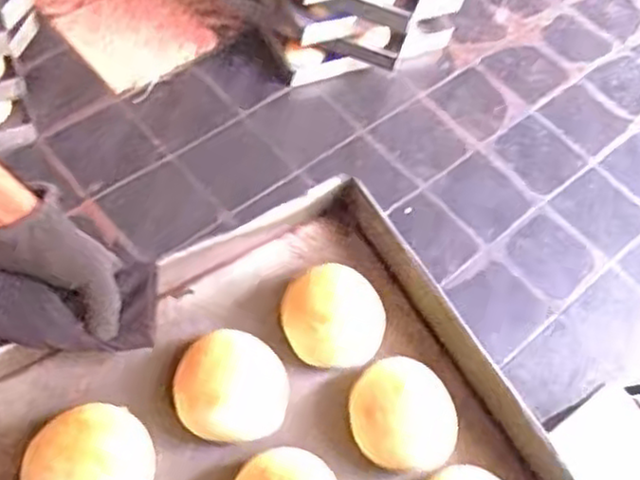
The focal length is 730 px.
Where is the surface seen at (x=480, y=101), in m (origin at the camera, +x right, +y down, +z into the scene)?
(0.414, -0.356, 1.891)

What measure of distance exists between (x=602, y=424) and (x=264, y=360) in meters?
0.916

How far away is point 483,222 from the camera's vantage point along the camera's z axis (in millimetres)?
1671

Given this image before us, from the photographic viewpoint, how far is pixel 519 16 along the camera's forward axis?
2.057m

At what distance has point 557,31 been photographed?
6.681ft

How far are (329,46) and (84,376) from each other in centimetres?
129.5

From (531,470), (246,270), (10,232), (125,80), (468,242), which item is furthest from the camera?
(125,80)

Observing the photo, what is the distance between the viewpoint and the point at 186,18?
6.190 feet

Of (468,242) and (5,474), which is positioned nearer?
(5,474)

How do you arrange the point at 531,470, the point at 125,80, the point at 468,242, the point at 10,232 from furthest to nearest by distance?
1. the point at 125,80
2. the point at 468,242
3. the point at 531,470
4. the point at 10,232

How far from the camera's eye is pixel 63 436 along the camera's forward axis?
59.1 centimetres

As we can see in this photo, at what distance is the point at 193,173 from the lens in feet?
5.553

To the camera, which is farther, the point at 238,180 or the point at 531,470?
the point at 238,180

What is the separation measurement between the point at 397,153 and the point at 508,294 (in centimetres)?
42.5

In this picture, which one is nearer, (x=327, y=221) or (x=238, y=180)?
(x=327, y=221)

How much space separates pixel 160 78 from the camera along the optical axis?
184.1 cm

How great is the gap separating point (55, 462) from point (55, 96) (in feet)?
4.446

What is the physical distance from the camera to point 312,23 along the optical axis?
5.732ft

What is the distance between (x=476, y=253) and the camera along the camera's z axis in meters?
1.656

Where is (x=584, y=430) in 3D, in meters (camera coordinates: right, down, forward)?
(0.478, 0.344, 1.324)

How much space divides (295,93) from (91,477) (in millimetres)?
1362

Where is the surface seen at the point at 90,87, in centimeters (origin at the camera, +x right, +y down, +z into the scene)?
(-55.0, -36.5, 175.2)

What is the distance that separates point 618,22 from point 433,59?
2.136 feet
